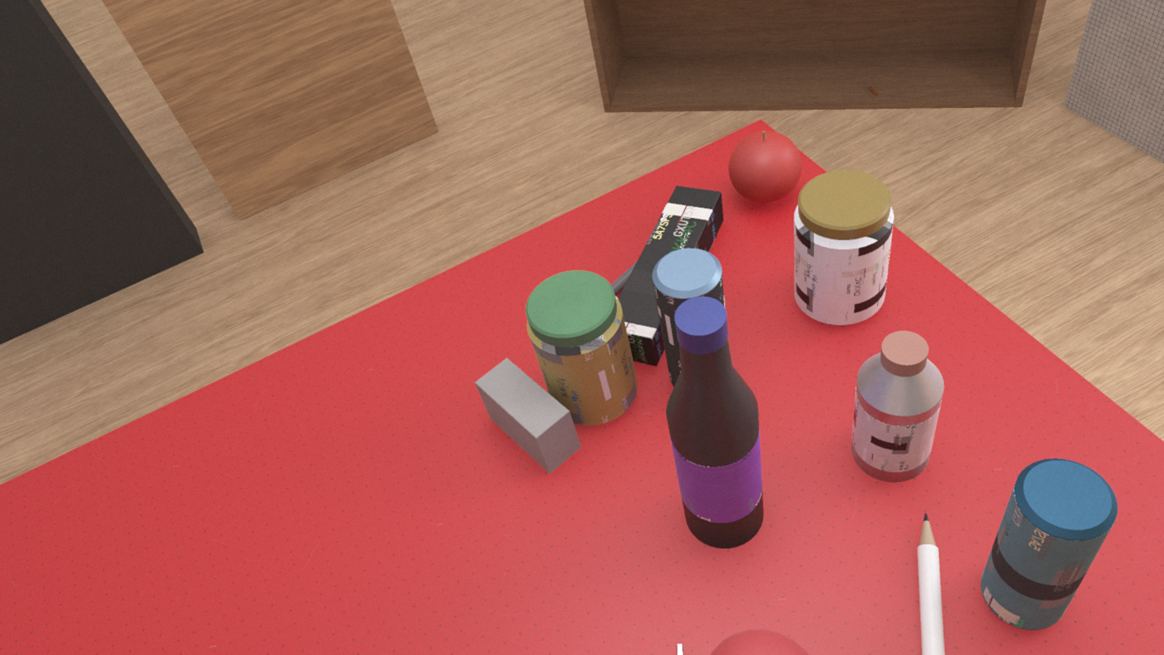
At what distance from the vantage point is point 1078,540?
48.8cm

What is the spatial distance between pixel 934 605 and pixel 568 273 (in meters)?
0.36

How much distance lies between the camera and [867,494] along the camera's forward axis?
66.9 cm

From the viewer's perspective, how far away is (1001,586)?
56.5 cm

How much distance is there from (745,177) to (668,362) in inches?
9.11

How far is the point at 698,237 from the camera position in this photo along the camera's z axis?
827mm

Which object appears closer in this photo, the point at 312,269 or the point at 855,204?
the point at 855,204

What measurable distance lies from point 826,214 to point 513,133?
1.48m

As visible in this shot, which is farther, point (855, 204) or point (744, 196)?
point (744, 196)

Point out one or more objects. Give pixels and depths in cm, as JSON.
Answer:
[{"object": "jar", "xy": [582, 346], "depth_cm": 67.8}, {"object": "block", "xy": [529, 415], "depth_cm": 70.8}]

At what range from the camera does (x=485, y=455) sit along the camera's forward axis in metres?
0.76

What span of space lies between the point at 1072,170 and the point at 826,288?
4.000 feet

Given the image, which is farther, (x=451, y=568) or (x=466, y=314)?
(x=466, y=314)

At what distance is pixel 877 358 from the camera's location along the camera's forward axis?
619mm

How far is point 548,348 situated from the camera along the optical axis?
26.99 inches

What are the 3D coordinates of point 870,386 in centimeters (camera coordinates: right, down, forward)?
(20.2, 4.2, 61.7)

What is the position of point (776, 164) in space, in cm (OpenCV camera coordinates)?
(18.7, -15.6, 84.9)

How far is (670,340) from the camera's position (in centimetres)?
70.6
